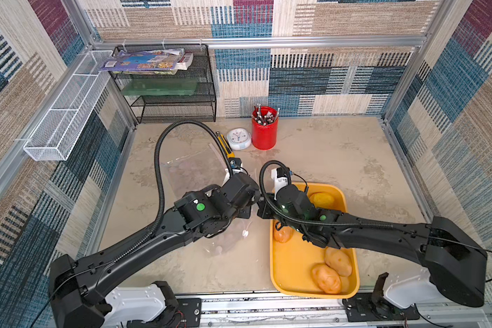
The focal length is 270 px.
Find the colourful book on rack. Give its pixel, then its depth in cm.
(157, 61), 83.3 cm
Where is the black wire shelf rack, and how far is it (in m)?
(185, 94), 0.956 m
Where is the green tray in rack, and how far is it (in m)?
(146, 86), 1.001 m
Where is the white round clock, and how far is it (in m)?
(237, 139), 1.116 m
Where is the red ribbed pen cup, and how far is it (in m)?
(264, 126), 1.011 m
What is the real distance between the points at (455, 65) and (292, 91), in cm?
56.6
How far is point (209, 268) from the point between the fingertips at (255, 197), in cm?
26.4
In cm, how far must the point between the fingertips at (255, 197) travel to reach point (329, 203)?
27.5
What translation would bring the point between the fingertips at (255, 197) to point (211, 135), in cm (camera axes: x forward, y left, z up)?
-19.9, 10.4, 18.5
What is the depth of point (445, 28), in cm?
89.7
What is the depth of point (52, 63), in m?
0.780
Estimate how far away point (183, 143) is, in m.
1.158
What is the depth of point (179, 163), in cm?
107.6
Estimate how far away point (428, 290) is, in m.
0.505
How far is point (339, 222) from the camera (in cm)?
58.8
